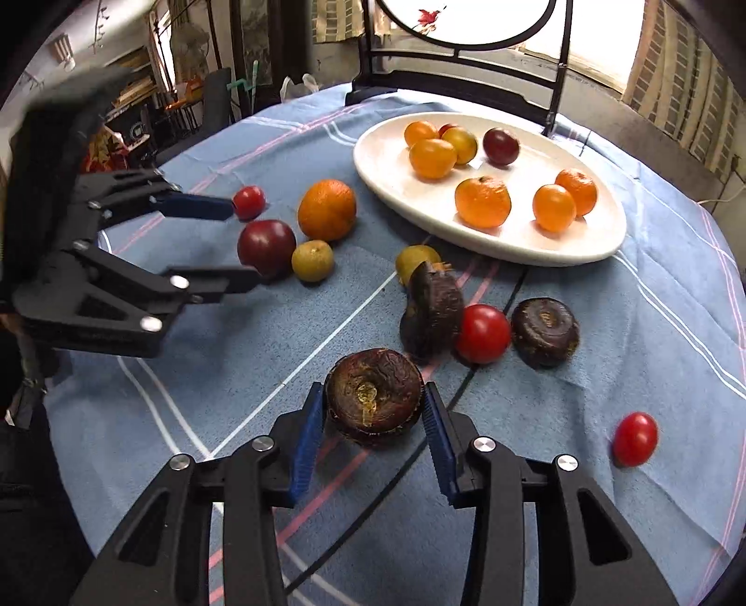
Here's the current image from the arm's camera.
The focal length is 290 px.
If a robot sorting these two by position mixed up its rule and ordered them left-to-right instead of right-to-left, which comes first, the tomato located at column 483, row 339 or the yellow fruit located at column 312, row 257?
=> The yellow fruit
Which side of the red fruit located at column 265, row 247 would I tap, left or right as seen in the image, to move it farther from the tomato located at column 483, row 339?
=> Right
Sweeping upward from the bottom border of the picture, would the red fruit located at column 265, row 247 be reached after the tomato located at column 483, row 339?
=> Yes
